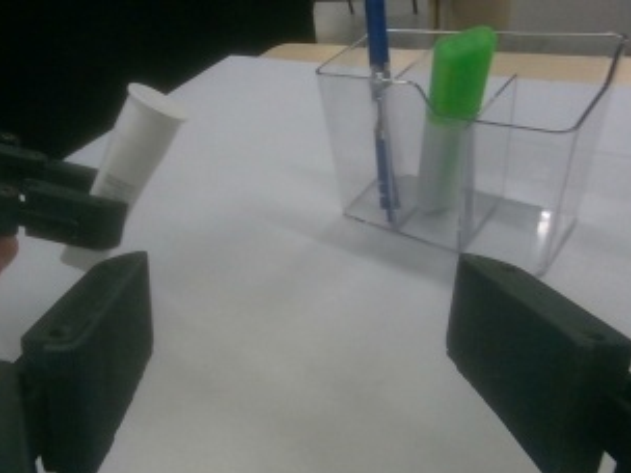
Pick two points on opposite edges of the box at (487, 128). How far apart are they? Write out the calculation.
Actual size ≈ 13.7 cm
Endpoints: (319, 82), (593, 158)
Size in the image = √((593 - 319)² + (158 - 82)²) = 284 px
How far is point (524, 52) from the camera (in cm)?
22.3
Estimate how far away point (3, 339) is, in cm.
30.4
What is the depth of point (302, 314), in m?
0.256
